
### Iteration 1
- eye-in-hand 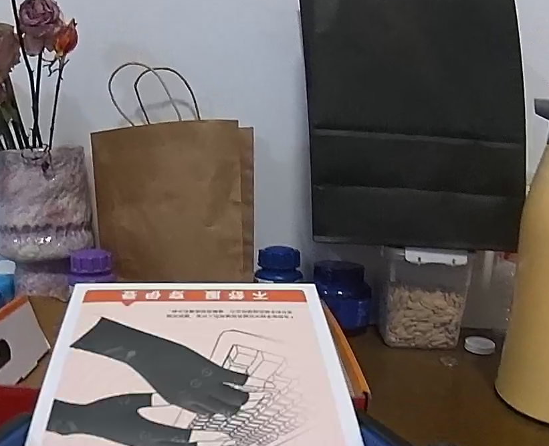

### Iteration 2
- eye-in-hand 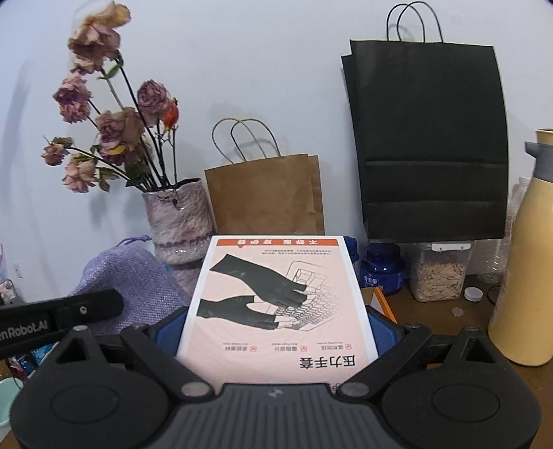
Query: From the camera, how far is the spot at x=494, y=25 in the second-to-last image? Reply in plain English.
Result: About 51.1 cm.
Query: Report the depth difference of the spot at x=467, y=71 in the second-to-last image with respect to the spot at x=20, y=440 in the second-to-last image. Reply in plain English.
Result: 42.5 cm more distance.
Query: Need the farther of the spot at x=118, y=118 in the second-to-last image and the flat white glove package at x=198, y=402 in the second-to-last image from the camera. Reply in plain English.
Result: The spot at x=118, y=118 in the second-to-last image, I'd say.
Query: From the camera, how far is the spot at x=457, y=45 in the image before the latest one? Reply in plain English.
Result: It's about 52.7 cm away.
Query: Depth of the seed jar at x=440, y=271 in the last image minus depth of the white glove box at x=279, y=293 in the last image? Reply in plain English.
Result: 27.2 cm farther.
